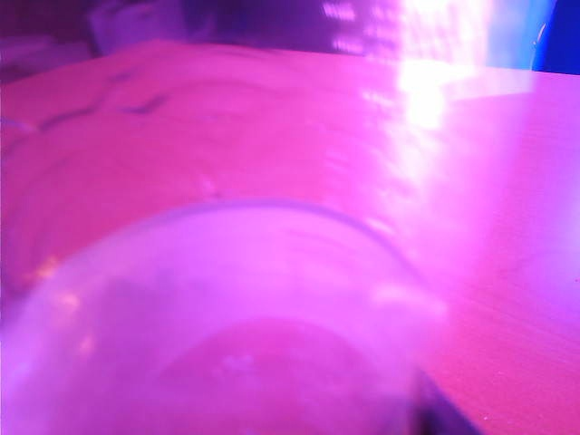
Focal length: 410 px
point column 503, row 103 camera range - 49 cm.
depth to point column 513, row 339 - 21 cm.
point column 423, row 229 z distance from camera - 30 cm.
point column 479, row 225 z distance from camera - 30 cm.
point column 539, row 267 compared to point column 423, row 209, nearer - Point column 539, row 267.
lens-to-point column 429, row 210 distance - 31 cm.
